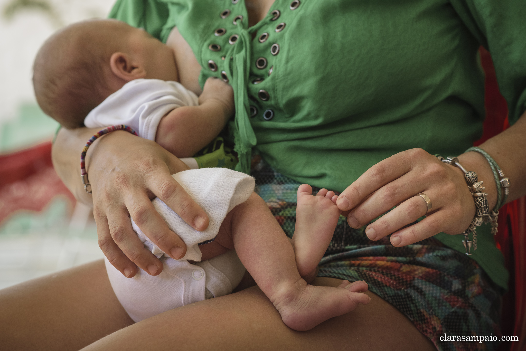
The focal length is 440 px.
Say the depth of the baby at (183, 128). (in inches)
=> It's roughly 18.6 inches from the lens.
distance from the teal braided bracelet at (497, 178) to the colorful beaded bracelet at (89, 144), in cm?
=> Estimated: 41.9 centimetres.
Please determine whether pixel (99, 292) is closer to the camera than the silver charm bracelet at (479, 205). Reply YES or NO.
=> NO.
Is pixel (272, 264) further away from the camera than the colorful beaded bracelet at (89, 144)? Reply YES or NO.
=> NO.
